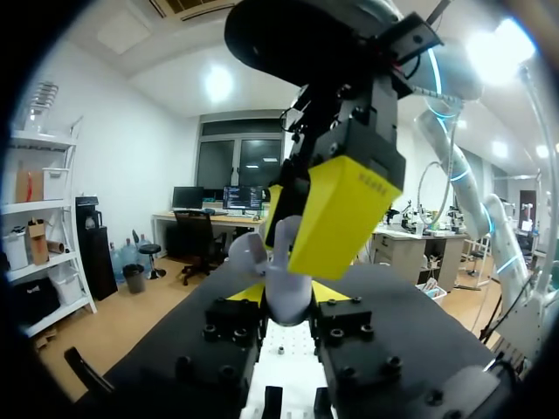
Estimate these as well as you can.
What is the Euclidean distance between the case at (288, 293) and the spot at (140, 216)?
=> Straight line: 279 centimeters.
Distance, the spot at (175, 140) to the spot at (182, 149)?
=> I'd say 25 centimeters.
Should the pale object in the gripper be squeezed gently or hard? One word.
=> Gently
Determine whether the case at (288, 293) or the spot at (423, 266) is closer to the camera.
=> The case at (288, 293), it seems.
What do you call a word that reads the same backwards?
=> A palindrome
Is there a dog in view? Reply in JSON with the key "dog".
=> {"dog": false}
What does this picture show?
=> A fisheye view of a bright lab or office, with a black and yellow gripper holding a pale, rounded object above a dark table.
